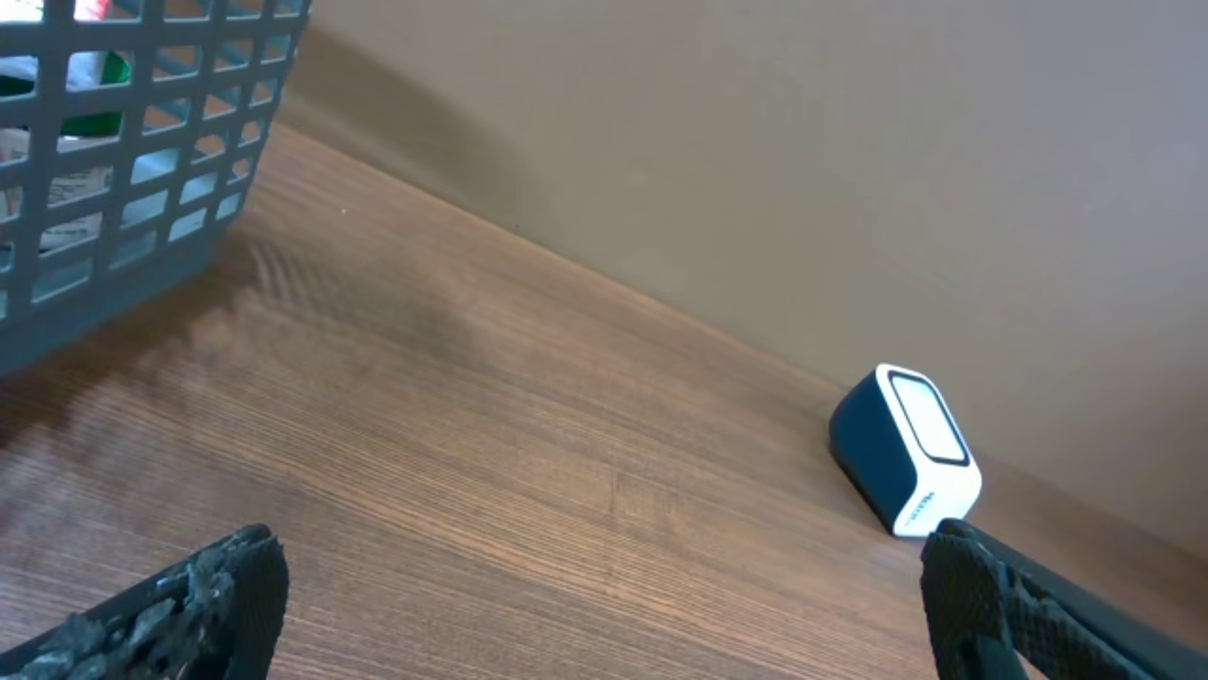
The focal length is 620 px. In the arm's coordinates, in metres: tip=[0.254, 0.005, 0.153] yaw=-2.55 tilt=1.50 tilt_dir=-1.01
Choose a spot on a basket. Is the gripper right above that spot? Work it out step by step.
Basket: pixel (131, 170)
Where the gripper would land: below the image
Gap right in the image ≈ -0.174 m
Gap up in the image ≈ 0.176 m
Image right, in the arm's axes = (cos(yaw), sin(yaw)) = (cos(-2.55), sin(-2.55)) = (-0.830, -0.558)
Image up, in the arm's axes = (-sin(yaw), cos(yaw)) = (0.558, -0.830)
Move = gap right · image right + gap up · image up = -0.174 · (-0.830, -0.558) + 0.176 · (0.558, -0.830) = (0.243, -0.049) m
Goal = tip + move = (0.254, 0.005) + (0.243, -0.049) = (0.497, -0.044) m
Length of the move = √(0.243² + (-0.049)²) = 0.248 m
Lined up (within 0.02 m)? 0.248 ≥ 0.02, so no
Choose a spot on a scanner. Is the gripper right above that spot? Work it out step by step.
Scanner: pixel (906, 450)
Where the gripper would land: below the image
Gap right in the image ≈ 0.309 m
Gap up in the image ≈ 0.296 m
Image right, in the arm's axes = (cos(yaw), sin(yaw)) = (cos(-2.55), sin(-2.55)) = (-0.830, -0.558)
Image up, in the arm's axes = (-sin(yaw), cos(yaw)) = (0.558, -0.830)
Move = gap right · image right + gap up · image up = 0.309 · (-0.830, -0.558) + 0.296 · (0.558, -0.830) = (-0.091, -0.418) m
Goal = tip + move = (0.254, 0.005) + (-0.091, -0.418) = (0.163, -0.413) m
Length of the move = √((-0.091)² + (-0.418)²) = 0.428 m
Lined up (within 0.02 m)? 0.428 ≥ 0.02, so no
